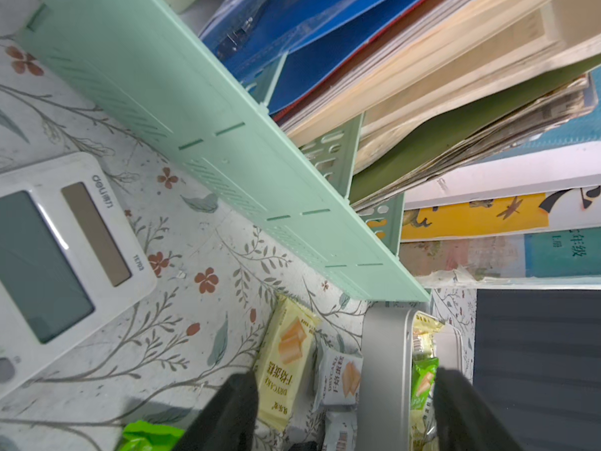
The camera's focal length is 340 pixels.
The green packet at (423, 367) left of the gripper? No
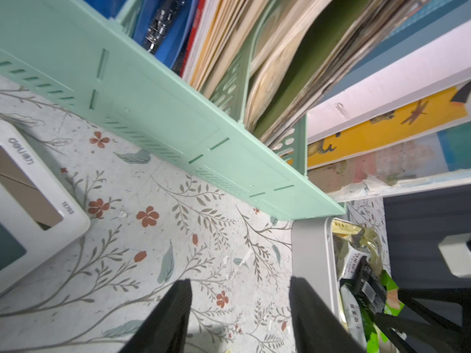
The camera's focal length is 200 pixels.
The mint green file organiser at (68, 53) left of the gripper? Yes
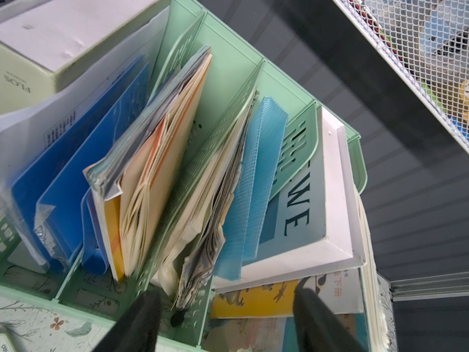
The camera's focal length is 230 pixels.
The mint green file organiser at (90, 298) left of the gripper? Yes
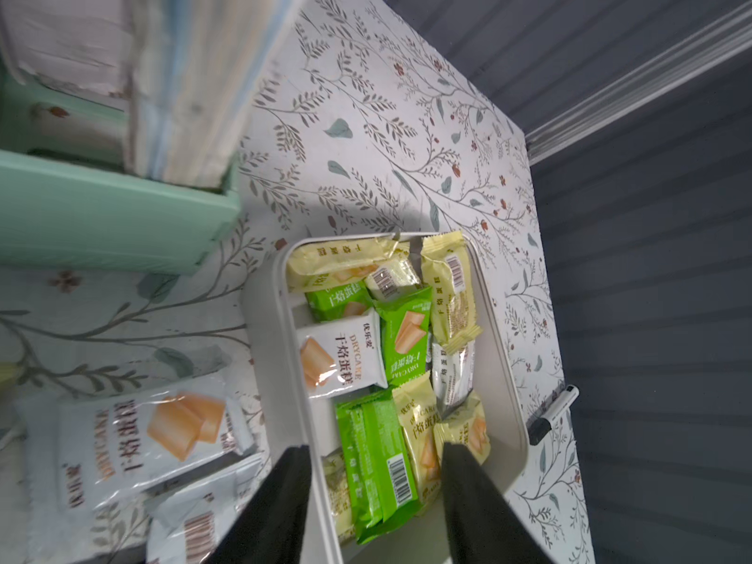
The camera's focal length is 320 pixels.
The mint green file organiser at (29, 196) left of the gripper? Yes
